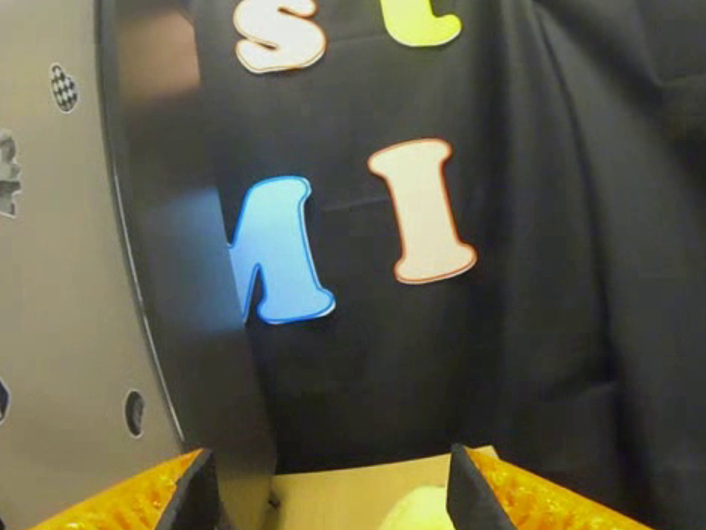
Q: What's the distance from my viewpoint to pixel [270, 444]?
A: 71.7 cm
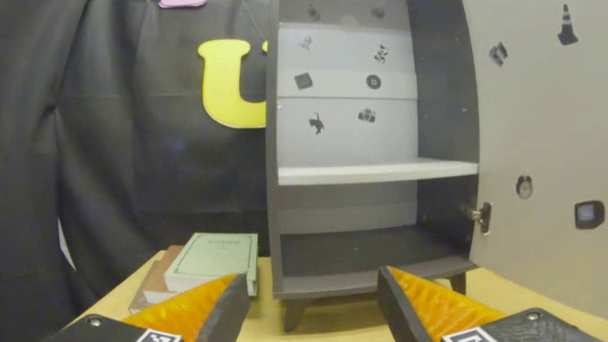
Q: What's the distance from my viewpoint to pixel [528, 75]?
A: 30.2 cm
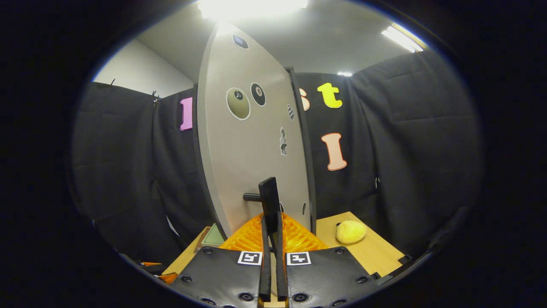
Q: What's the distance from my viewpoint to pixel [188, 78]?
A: 196.7 cm
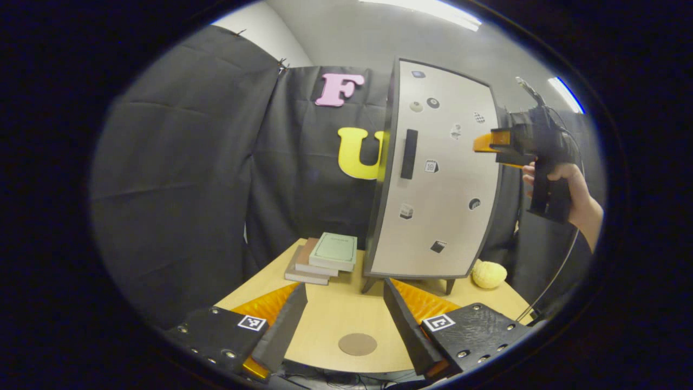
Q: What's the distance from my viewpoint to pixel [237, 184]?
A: 80.6 cm
